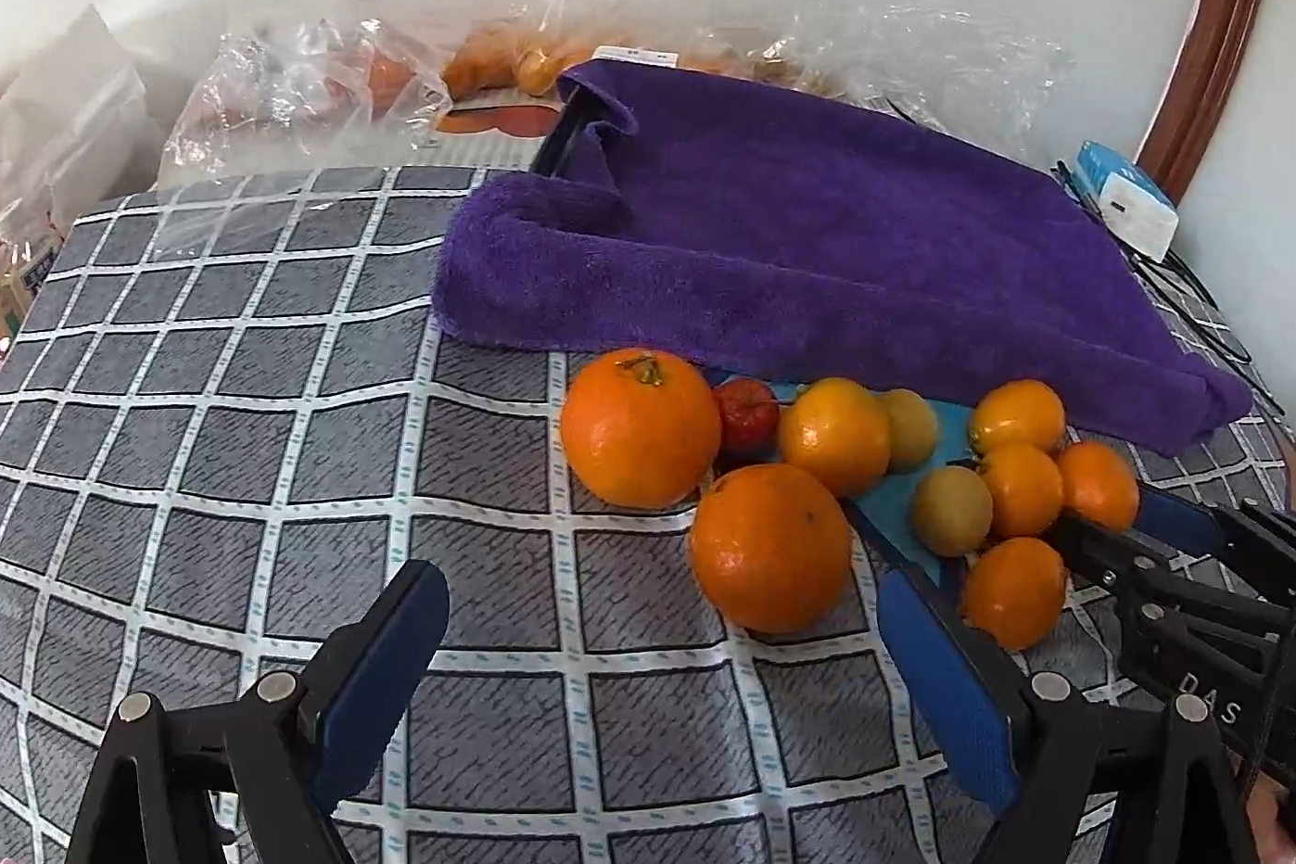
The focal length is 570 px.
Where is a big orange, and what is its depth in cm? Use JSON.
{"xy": [770, 560], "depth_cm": 11.9}
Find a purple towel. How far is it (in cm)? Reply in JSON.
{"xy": [766, 231], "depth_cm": 24.6}
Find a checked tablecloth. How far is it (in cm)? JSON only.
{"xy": [256, 416], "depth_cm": 14.9}
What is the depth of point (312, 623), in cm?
11.3
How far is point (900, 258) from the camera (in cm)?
25.3
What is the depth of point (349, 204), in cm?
21.7
